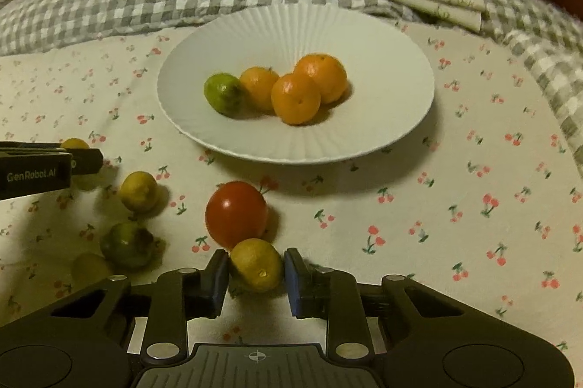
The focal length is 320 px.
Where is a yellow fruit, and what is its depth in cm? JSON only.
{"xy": [256, 261], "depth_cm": 13.0}
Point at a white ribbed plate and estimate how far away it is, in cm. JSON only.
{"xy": [388, 70], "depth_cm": 23.6}
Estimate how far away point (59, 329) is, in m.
0.057
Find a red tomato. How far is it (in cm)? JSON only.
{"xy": [237, 211], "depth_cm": 16.7}
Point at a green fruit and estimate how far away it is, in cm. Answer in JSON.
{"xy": [225, 95], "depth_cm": 21.6}
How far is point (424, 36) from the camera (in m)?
0.279
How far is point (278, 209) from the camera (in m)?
0.196
